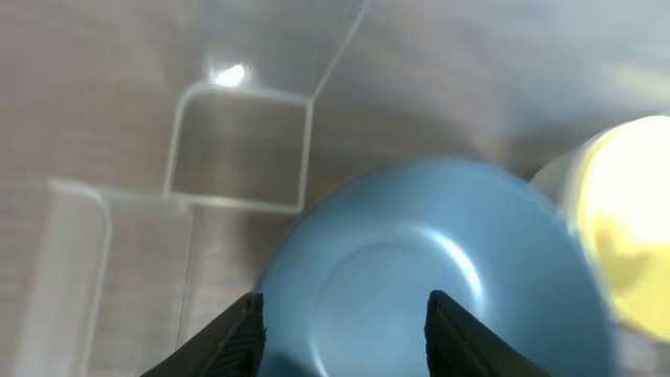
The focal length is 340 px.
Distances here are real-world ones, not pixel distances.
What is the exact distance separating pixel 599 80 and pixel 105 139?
14.31 inches

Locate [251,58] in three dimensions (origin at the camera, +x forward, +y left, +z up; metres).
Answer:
(0.211, 0.054, 0.082)

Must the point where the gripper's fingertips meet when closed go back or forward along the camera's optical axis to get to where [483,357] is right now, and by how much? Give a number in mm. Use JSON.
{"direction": "back", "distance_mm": 35}

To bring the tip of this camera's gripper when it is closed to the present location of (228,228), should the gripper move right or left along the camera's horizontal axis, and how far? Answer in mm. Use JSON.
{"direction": "left", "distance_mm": 61}

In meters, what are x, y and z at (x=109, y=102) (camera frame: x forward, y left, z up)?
(0.189, 0.128, 0.049)

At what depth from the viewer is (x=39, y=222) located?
17.4cm

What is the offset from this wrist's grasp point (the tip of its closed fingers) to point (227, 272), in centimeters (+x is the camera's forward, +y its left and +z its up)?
(9.5, 6.1, -1.3)

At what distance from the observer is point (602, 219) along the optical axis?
216 mm

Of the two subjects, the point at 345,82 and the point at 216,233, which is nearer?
the point at 216,233

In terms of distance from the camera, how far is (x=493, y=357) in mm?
60

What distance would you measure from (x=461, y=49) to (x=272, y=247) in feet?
0.639

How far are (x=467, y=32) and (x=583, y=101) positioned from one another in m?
0.112

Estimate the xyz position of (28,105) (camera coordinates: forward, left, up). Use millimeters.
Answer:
(180, 165, 45)

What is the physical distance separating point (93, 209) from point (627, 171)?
0.976 feet

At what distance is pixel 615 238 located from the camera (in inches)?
8.48

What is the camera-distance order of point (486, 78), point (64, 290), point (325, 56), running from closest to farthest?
point (64, 290) → point (325, 56) → point (486, 78)

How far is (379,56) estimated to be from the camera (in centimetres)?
23.3

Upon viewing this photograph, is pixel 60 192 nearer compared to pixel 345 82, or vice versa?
pixel 60 192

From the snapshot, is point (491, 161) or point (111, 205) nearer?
point (111, 205)

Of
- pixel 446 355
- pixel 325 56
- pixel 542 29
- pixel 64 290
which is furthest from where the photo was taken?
pixel 542 29

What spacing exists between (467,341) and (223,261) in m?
0.153

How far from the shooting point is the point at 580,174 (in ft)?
0.565

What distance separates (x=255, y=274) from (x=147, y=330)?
6.2cm

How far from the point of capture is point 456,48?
0.815 feet

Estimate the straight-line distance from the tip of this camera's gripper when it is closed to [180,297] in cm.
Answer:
12.5

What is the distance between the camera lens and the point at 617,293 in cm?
20.3

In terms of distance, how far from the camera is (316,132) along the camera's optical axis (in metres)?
0.214
